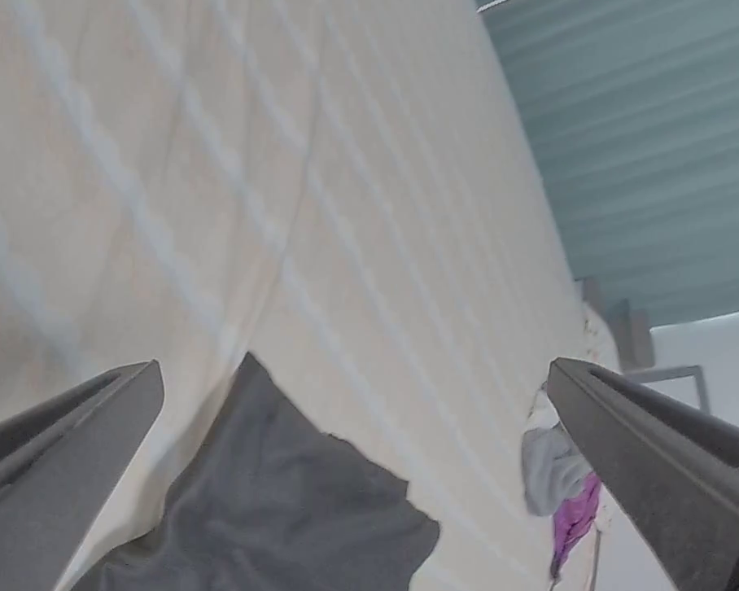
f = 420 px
### Checking: how far is pixel (x=574, y=230) from my camera right now, in cm? Round it. Spell it out.
one hundred seventy-seven centimetres

### Estimate the camera's range to pixel (x=514, y=18). Use cm. Round it. Spell it out.
one hundred twenty-seven centimetres

### What's the as-the-crow-flies distance from pixel (x=620, y=309) to pixel (x=194, y=465), in cm? Round it. Spell it out.
two hundred eighteen centimetres

### I'd like to know the distance between pixel (x=512, y=140) and pixel (x=667, y=292). Use cm. Round it. Spell it out.
one hundred thirty-one centimetres

### Which one is more distant from the lens: pixel (x=512, y=140) or pixel (x=620, y=309)?
pixel (x=620, y=309)

